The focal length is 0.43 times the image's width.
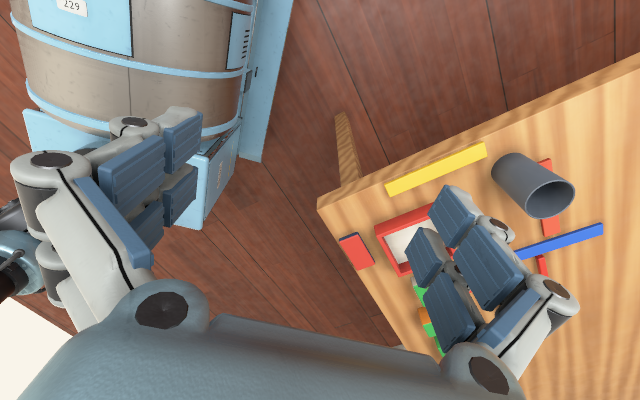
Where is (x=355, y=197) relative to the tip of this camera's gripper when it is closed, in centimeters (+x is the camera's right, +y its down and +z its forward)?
(7.0, 0.0, 40.1)

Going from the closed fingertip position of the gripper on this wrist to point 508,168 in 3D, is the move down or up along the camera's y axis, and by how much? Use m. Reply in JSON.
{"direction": "up", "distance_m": 0.047}

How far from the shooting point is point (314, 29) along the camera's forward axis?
1.05 m

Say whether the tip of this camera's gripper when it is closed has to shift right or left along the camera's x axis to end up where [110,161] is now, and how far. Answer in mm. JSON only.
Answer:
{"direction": "left", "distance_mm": 57}

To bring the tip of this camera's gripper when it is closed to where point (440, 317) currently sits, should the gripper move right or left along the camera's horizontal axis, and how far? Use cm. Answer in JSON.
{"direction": "right", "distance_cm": 5.3}

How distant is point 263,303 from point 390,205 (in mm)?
1537

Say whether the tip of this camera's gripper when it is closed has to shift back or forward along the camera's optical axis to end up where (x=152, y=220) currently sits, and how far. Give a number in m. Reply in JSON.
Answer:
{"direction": "back", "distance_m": 0.042}

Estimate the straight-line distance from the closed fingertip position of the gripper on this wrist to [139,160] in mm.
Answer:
82

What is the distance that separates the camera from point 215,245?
1.60m

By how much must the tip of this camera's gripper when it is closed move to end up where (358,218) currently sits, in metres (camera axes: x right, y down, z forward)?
(0.079, 0.042, 0.427)

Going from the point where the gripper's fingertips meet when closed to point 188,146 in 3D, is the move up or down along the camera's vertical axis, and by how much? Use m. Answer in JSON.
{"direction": "up", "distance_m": 0.018}

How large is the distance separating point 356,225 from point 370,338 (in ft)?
5.71

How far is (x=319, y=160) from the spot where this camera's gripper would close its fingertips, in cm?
118.6

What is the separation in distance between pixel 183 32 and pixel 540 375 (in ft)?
4.22

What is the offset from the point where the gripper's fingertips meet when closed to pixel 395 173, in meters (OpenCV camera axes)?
(0.142, -0.044, 0.381)

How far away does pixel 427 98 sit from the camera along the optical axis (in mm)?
1170

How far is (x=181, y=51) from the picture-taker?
52.4cm

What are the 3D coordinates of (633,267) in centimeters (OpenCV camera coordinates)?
(69.4, 14.9, 63.2)

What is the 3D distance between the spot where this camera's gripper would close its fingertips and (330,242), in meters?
1.45

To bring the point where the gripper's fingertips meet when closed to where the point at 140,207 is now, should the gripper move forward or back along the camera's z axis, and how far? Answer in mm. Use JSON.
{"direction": "back", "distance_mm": 42}
